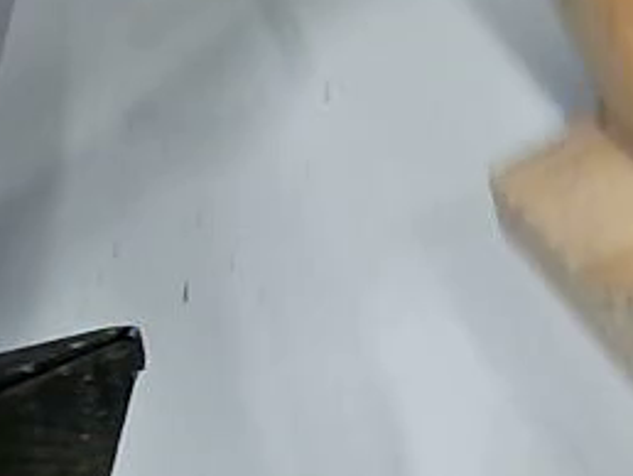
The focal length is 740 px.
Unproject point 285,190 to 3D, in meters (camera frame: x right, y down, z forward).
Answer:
(-0.010, -0.017, 0.272)

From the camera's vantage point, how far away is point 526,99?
25.4 centimetres

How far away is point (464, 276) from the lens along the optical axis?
0.21 meters

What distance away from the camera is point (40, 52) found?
0.46 meters

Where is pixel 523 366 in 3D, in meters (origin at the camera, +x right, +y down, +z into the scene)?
(0.051, 0.032, 0.178)

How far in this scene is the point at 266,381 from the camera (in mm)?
208

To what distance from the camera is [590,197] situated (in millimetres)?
192

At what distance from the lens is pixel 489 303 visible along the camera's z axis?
0.20 m

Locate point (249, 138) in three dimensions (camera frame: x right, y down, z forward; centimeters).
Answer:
(-2.6, -3.9, 30.6)

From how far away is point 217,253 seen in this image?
26.1 centimetres

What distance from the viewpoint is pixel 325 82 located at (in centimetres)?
31.2

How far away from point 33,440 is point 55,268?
22.9cm

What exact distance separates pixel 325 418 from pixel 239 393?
0.03 meters

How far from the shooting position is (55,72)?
0.43 meters

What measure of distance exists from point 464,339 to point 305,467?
0.173ft
